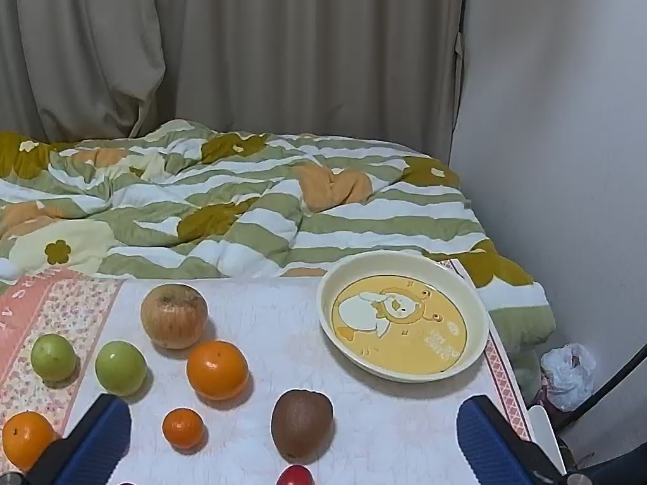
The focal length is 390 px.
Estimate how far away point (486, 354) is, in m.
0.408
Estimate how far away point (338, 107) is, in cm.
143.0
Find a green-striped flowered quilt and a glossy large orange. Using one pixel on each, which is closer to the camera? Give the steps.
Green-striped flowered quilt: at (189, 200), depth ≈ 101.5 cm
Glossy large orange: at (217, 368), depth ≈ 34.5 cm
Compare the depths: 34.5 < 101.5
Closer to the camera: glossy large orange
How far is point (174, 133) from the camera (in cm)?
127.6
